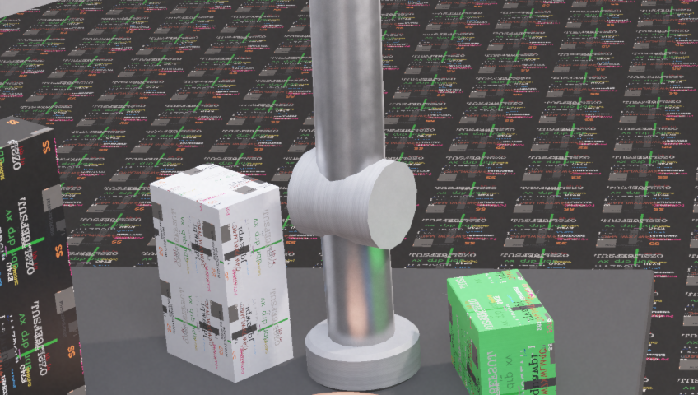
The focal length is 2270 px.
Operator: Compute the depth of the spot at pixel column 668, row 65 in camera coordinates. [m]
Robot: 4.69 metres
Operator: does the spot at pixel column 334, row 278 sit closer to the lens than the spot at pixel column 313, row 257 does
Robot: yes
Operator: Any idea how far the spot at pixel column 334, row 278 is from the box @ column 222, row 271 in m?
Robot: 0.10 metres
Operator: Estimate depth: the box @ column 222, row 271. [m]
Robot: 1.92 metres
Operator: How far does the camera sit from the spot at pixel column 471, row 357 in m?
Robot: 1.88 metres
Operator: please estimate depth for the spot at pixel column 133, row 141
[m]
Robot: 4.47 metres
